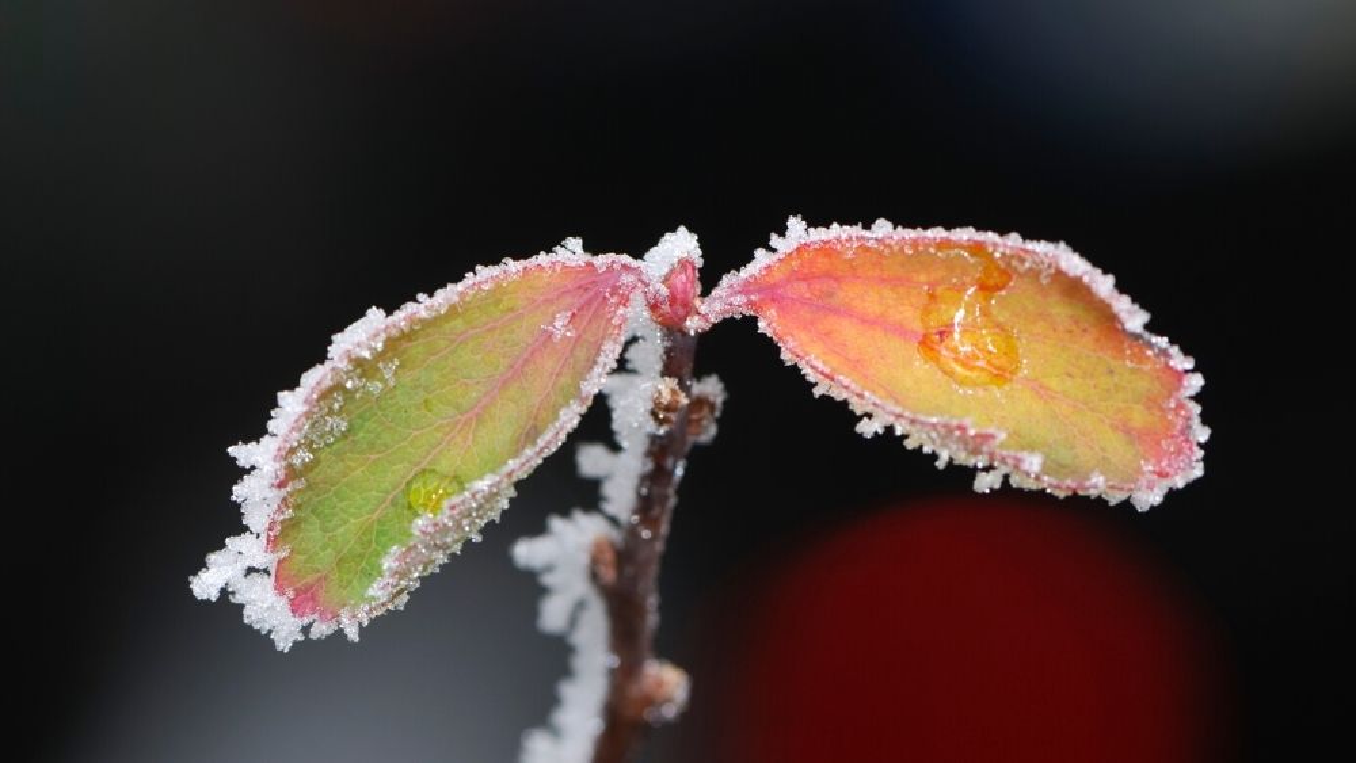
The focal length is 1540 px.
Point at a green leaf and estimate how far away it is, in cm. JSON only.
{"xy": [418, 439], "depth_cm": 5.9}
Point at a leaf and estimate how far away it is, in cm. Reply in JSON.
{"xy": [979, 353], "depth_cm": 6.0}
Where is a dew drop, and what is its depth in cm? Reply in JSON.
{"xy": [970, 328], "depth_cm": 6.1}
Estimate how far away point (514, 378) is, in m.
0.059
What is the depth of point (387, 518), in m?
0.059
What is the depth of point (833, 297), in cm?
6.2
